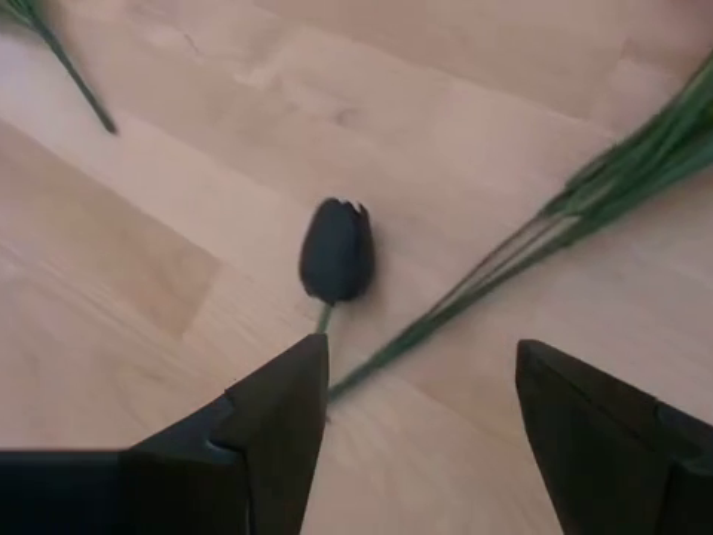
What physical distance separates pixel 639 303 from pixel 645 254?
2.1 cm

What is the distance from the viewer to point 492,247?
8.42 inches

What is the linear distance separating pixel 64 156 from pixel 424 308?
0.262 m

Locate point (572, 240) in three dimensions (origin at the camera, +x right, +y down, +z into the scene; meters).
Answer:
(0.089, -0.011, 0.194)

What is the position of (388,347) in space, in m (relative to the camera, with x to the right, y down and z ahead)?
(0.015, 0.036, 0.218)

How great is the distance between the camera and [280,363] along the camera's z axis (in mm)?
88

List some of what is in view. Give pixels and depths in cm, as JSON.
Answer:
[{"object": "red stems", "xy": [572, 210], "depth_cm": 19.7}, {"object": "black bud", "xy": [336, 247], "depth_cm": 20.7}]

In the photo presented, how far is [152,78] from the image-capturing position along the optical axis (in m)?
0.311

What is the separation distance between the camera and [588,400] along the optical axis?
7.4 centimetres

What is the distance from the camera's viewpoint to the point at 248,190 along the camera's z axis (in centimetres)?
26.6

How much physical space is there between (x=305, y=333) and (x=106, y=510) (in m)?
0.200

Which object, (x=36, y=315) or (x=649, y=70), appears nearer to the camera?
(x=649, y=70)

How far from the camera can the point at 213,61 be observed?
29.7 cm

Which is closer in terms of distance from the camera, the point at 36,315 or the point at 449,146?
the point at 449,146

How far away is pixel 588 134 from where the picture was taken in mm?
210

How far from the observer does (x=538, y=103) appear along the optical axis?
0.726ft

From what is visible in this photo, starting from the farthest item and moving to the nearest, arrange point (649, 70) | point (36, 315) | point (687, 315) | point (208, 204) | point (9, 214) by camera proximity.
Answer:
point (9, 214) → point (36, 315) → point (208, 204) → point (649, 70) → point (687, 315)

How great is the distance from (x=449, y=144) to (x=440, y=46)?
5.6 cm
